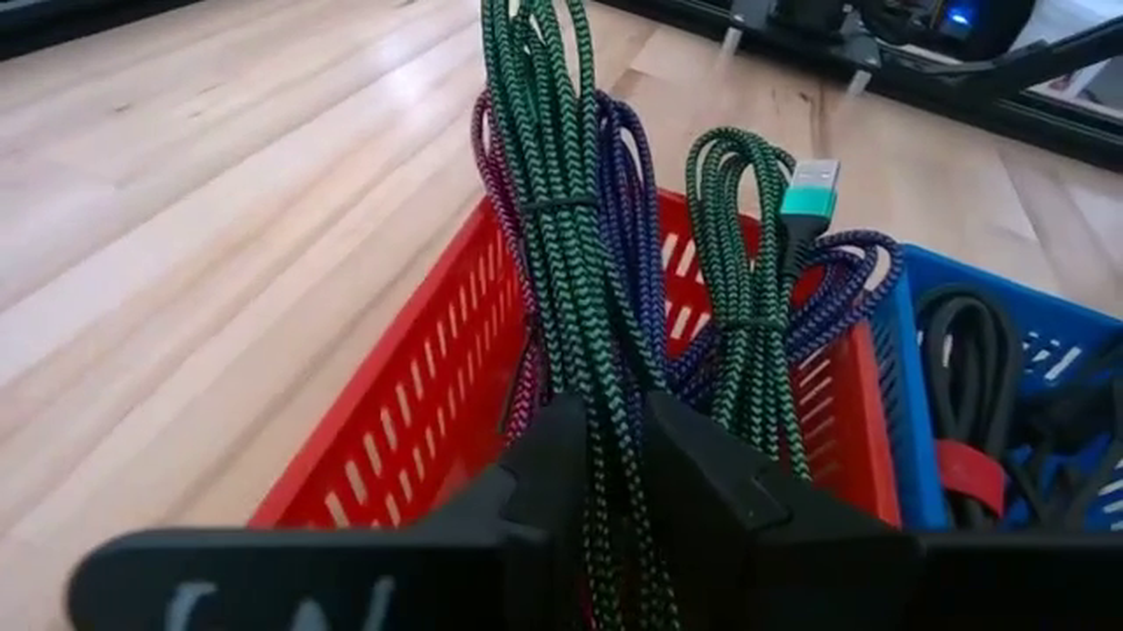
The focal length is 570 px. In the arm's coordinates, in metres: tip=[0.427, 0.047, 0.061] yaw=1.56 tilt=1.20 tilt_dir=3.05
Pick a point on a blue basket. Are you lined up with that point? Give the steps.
Blue basket: pixel (1062, 326)
Spot straight below the gripper: (618, 419)
Offset right in the image ≈ 0.157 m
Offset up in the image ≈ 0.068 m
Image right, in the arm's axes = (cos(yaw), sin(yaw)) = (cos(1.56), sin(1.56)) = (0.011, 1.000)
Image up, in the arm's axes = (-sin(yaw), cos(yaw)) = (-1.000, 0.011)
Move = offset right × image right + offset up × image up = 0.157 × (0.011, 1.000) + 0.068 × (-1.000, 0.011) = (-0.066, 0.158) m
Goal = tip + move = (0.427, 0.047) + (-0.066, 0.158) = (0.361, 0.205) m
Length of the move = √((-0.066)² + 0.158²) = 0.171 m
Lined up (within 0.02 m)? 0.171 ≥ 0.02, so no
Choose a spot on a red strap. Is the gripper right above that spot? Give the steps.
Red strap: pixel (972, 475)
Spot straight below the gripper: (618, 419)
Offset right in the image ≈ 0.096 m
Offset up in the image ≈ 0.010 m (as if seen from straight overhead; perspective puts the point's pixel below the landing spot)
Image right, in the arm's axes = (cos(yaw), sin(yaw)) = (cos(1.56), sin(1.56)) = (0.011, 1.000)
Image up, in the arm's axes = (-sin(yaw), cos(yaw)) = (-1.000, 0.011)
Move = offset right × image right + offset up × image up = 0.096 × (0.011, 1.000) + 0.010 × (-1.000, 0.011) = (-0.009, 0.096) m
Goal = tip + move = (0.427, 0.047) + (-0.009, 0.096) = (0.418, 0.143) m
Length of the move = √((-0.009)² + 0.096²) = 0.096 m
Lined up (within 0.02 m)? 0.096 ≥ 0.02, so no
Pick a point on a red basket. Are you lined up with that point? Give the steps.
Red basket: pixel (407, 437)
Spot straight below the gripper: (618, 419)
Offset right in the image ≈ -0.042 m
Offset up in the image ≈ 0.014 m (as if seen from straight overhead; perspective puts the point's pixel below the landing spot)
Image right, in the arm's axes = (cos(yaw), sin(yaw)) = (cos(1.56), sin(1.56)) = (0.011, 1.000)
Image up, in the arm's axes = (-sin(yaw), cos(yaw)) = (-1.000, 0.011)
Move = offset right × image right + offset up × image up = -0.042 × (0.011, 1.000) + 0.014 × (-1.000, 0.011) = (-0.014, -0.042) m
Goal = tip + move = (0.427, 0.047) + (-0.014, -0.042) = (0.413, 0.005) m
Length of the move = √((-0.014)² + (-0.042)²) = 0.044 m
Lined up (within 0.02 m)? 0.044 ≥ 0.02, so no
